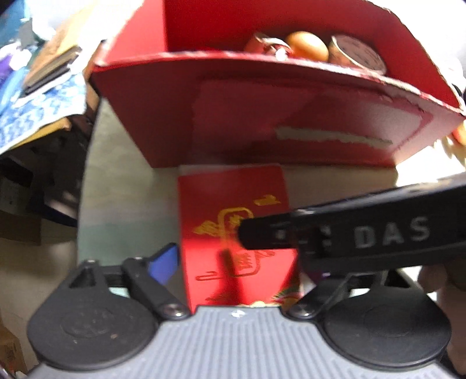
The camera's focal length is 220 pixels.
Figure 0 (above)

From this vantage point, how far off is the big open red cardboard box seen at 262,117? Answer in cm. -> Approximately 13.1 centimeters.
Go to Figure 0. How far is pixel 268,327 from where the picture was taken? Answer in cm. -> Approximately 5.6 centimeters.
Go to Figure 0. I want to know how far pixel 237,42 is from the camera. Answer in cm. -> Approximately 23.5 centimeters.
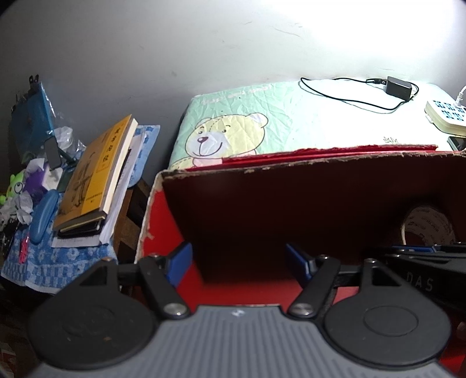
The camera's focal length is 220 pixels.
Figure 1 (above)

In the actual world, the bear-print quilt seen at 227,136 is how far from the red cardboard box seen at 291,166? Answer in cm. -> Approximately 25.7 centimeters.
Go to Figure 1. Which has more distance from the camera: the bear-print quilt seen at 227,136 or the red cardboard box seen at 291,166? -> The bear-print quilt.
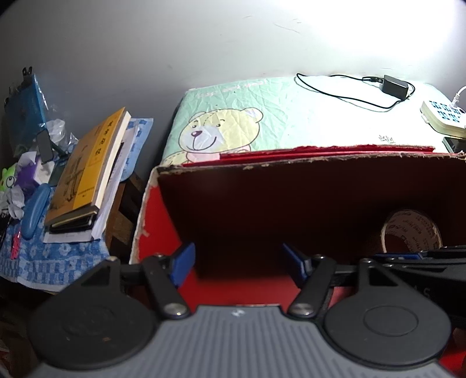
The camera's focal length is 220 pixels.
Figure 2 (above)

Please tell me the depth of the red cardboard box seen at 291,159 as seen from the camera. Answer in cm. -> Approximately 14.0 centimeters.
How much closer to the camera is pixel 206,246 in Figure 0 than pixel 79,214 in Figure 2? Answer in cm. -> 13.7 centimeters.
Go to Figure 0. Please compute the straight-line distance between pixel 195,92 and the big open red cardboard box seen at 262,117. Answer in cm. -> Approximately 4.6 centimeters.
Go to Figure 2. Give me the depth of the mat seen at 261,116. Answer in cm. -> Approximately 38.0 centimeters.
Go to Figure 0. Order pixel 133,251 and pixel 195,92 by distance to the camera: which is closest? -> Pixel 195,92.
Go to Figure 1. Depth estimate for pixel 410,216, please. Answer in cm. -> Approximately 17.8 centimeters.
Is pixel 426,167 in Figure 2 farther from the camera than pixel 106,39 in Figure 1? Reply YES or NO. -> NO.
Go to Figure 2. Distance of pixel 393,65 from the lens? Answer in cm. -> Approximately 39.6 centimeters.
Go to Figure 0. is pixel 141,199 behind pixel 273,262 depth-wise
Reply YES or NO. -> YES.
